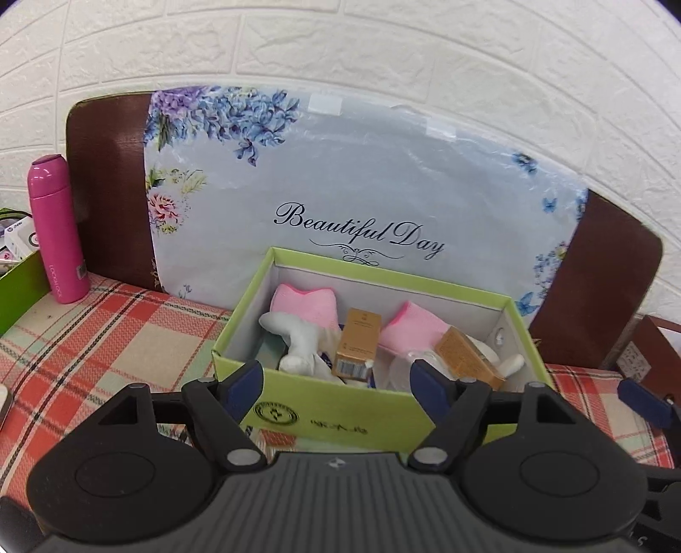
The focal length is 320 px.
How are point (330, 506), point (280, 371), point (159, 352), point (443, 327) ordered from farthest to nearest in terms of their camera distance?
point (443, 327)
point (159, 352)
point (280, 371)
point (330, 506)

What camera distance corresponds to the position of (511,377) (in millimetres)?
281

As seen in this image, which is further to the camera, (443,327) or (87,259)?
(87,259)

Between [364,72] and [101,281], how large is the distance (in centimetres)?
43.4

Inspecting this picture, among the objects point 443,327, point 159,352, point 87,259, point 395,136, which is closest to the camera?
point 395,136

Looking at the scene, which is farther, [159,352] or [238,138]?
[159,352]

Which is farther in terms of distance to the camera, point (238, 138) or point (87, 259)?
point (87, 259)

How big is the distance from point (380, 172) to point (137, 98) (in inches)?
11.01

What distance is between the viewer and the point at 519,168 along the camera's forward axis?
10.10 inches

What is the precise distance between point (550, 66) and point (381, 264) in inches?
11.59

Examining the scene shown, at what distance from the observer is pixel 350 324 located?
285mm

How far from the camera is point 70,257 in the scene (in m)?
0.302

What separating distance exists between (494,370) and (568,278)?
17.6 centimetres

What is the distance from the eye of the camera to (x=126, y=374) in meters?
0.258

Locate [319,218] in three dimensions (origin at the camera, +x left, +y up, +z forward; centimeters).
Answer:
(1.6, 6.9, 30.7)

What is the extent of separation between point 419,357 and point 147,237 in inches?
13.52

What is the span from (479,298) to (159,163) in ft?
1.249

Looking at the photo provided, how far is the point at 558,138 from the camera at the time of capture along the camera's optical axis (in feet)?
0.819

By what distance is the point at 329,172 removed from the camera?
0.281 metres

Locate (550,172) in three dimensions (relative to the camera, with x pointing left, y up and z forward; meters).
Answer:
(-0.220, 0.119, 0.255)

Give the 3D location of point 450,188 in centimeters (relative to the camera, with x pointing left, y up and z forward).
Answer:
(-11.0, 9.5, 27.7)

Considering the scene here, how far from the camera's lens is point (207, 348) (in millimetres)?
312

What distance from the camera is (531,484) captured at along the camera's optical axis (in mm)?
44
